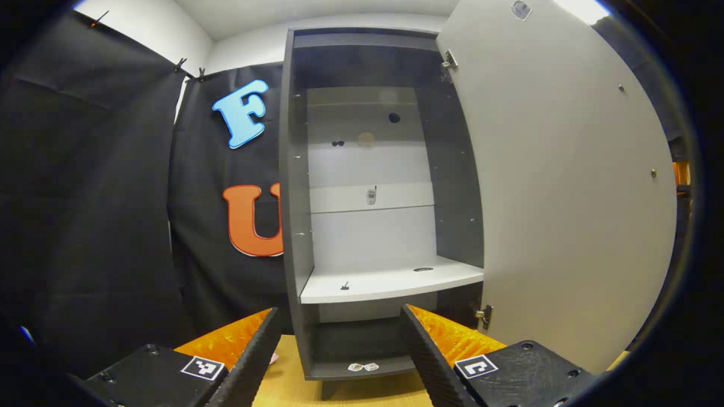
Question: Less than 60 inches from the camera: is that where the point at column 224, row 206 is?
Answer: Yes.

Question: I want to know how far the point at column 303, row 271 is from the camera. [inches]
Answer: 15.9 inches.

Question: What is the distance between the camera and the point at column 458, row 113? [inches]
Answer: 17.5 inches.

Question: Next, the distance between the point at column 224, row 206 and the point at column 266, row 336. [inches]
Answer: 32.0 inches.

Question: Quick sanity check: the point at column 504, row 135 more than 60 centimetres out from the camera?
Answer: No.

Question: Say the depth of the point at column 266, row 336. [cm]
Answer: 10.6 centimetres.

